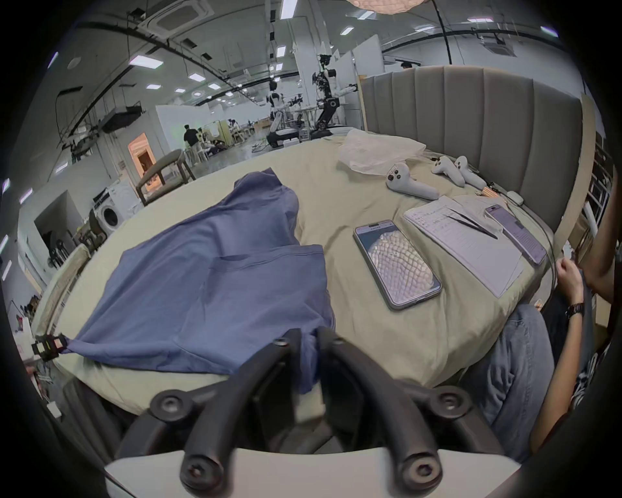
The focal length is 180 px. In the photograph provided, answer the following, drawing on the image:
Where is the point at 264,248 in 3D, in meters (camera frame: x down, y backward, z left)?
(-0.002, -0.301, 0.078)

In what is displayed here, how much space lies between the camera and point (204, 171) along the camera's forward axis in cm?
404.1

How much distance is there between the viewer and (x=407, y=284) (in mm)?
204

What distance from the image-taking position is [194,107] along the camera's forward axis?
4.58m

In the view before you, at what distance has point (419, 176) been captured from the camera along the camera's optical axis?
0.42m

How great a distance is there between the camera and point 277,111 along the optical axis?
316.3cm

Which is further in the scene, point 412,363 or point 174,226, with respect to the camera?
point 174,226

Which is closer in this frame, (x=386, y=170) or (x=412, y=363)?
(x=412, y=363)

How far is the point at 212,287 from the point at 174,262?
0.18 meters

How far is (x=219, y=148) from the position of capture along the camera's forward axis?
580.7cm

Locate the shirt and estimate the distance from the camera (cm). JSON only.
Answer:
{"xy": [208, 287], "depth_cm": 23.1}

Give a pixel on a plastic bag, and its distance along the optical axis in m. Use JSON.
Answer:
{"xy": [376, 152], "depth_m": 0.448}

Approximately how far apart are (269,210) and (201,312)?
25.1 centimetres

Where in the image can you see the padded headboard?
(471, 117)

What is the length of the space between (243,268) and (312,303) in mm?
117

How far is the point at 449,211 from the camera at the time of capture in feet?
0.94

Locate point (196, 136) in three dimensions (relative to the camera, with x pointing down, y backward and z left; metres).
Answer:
(-4.269, -5.206, 4.339)

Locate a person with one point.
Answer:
(521, 353)

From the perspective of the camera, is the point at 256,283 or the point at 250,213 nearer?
the point at 256,283

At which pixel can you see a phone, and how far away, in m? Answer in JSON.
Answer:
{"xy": [397, 262], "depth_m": 0.231}

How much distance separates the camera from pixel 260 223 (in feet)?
1.18

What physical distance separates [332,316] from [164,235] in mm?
524
